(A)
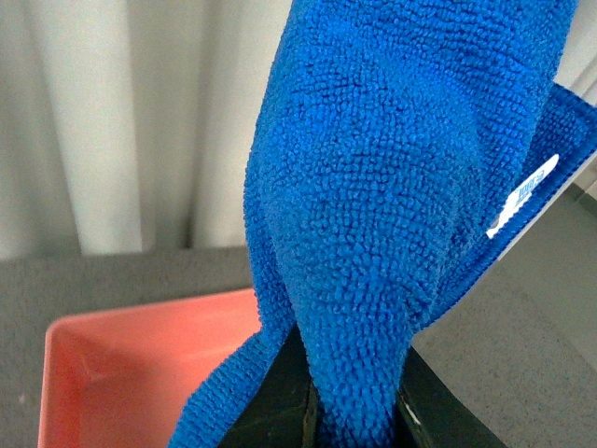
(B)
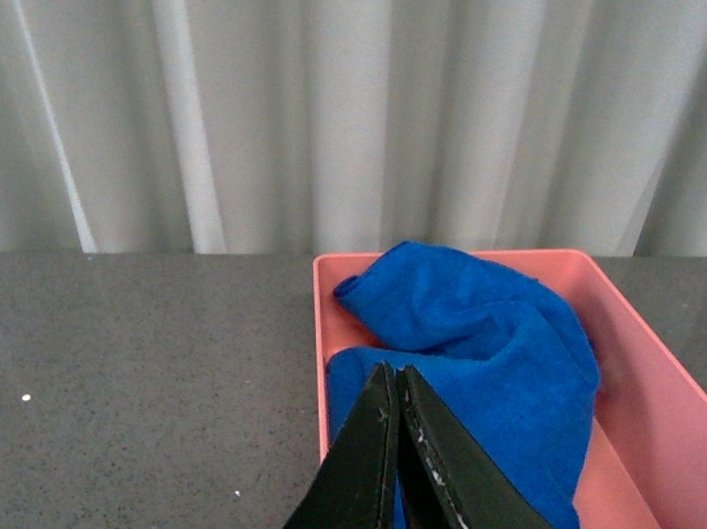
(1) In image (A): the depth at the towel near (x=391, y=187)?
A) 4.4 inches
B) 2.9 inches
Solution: B
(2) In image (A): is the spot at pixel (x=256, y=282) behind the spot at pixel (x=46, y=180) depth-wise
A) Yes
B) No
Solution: B
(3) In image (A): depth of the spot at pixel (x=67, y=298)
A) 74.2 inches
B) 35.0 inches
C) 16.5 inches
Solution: C
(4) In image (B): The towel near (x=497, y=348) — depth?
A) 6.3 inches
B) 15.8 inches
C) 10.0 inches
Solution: B
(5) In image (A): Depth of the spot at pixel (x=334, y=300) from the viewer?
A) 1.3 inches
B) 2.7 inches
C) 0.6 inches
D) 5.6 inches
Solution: B
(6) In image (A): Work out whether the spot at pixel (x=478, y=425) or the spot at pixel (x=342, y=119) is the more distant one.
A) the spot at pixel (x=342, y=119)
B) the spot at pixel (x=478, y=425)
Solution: A
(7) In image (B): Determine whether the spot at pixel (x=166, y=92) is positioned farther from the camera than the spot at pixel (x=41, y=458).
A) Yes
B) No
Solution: A
